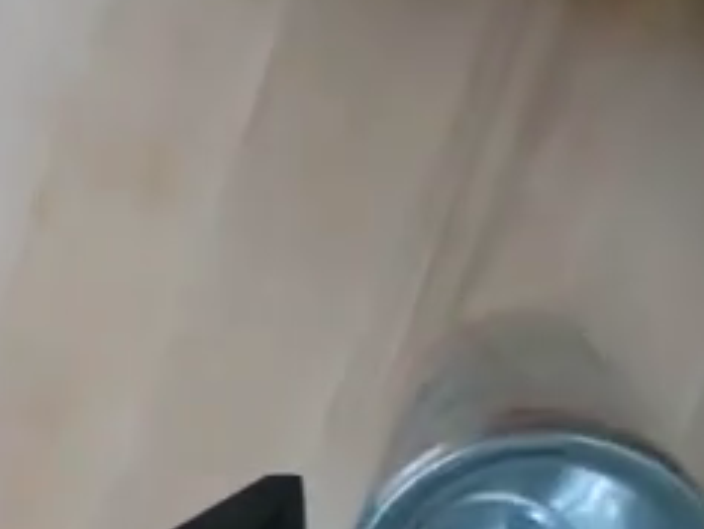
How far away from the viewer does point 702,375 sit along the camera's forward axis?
0.772ft

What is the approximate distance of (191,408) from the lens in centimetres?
25.3

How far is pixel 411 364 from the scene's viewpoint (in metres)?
0.245

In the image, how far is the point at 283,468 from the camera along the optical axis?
25.1cm

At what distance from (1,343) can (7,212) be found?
33 mm

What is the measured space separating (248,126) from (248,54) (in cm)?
1.7

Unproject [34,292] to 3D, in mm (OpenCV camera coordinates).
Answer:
(-80, 8, 257)

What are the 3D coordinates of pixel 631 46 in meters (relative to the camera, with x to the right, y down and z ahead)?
(0.069, -0.053, 0.234)

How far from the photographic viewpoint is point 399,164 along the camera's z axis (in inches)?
9.57

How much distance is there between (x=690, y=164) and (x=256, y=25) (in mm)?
112

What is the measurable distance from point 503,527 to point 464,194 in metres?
0.126

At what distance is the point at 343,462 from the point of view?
0.248m

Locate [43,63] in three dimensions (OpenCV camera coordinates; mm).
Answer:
(-75, -49, 253)

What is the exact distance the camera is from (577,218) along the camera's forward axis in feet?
0.780

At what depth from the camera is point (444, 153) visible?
242 millimetres

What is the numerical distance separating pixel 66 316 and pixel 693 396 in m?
0.162

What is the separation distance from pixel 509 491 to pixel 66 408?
0.528 ft

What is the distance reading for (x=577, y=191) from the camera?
0.779 ft
